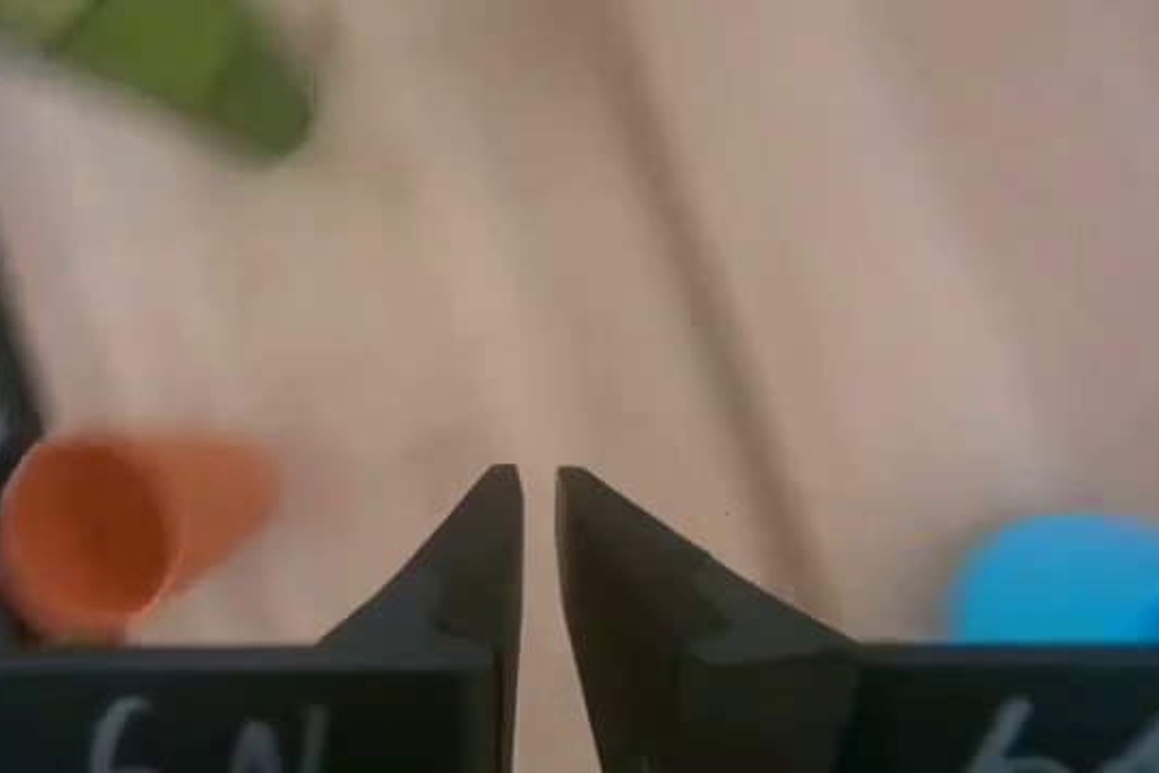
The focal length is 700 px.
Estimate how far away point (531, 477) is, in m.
0.327
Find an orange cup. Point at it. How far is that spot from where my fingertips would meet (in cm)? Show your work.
Where the fingertips would meet: pixel (550, 505), depth ≈ 10.9 cm
Orange cup: pixel (129, 507), depth ≈ 31.0 cm
Ahead = object depth - fingertip depth = 31.0 - 10.9 = 20.1 cm
Right of the fingertips ≈ -16.9 cm
Down from the fingertips ≈ 3.6 cm
Distance = √(ahead² + right² + down²) = √(20.1² + (-16.9)² + 3.6²) = 26.5 cm
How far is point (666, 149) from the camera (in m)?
0.317
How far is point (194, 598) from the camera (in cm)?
35.8
